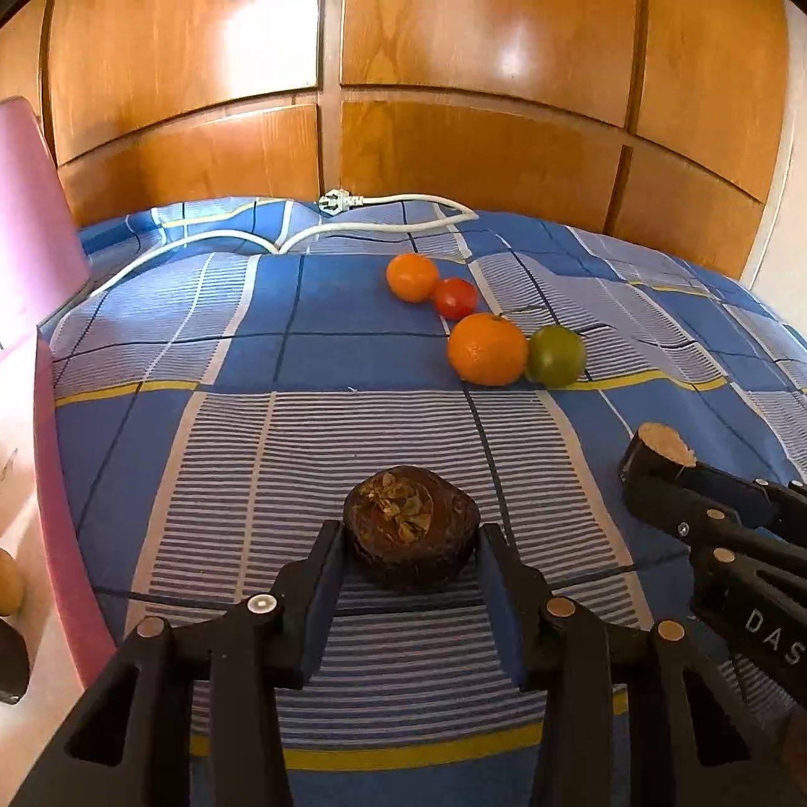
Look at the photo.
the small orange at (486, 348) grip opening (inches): 1.5
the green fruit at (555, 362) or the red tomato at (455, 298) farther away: red tomato
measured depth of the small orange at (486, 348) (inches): 6.8
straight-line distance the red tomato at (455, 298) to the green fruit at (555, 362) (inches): 3.1
